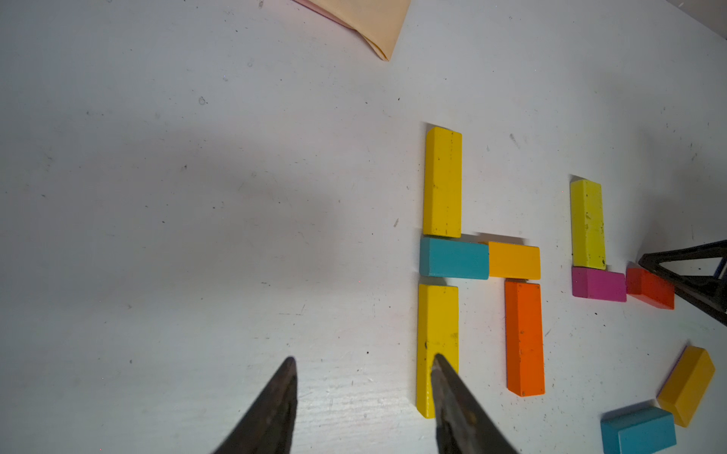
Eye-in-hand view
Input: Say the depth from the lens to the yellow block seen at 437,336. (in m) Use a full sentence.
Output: The yellow block seen at 437,336 has a depth from the camera of 0.199 m.
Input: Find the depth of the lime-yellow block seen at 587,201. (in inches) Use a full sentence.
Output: The distance from the camera to the lime-yellow block seen at 587,201 is 10.9 in.
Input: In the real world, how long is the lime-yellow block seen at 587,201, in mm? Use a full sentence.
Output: In real life, the lime-yellow block seen at 587,201 is about 90 mm long.
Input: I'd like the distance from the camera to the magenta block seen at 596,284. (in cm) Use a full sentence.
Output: The magenta block seen at 596,284 is at a depth of 26.1 cm.
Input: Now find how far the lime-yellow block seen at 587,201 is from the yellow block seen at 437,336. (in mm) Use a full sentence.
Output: The Euclidean distance from the yellow block seen at 437,336 to the lime-yellow block seen at 587,201 measures 226 mm.
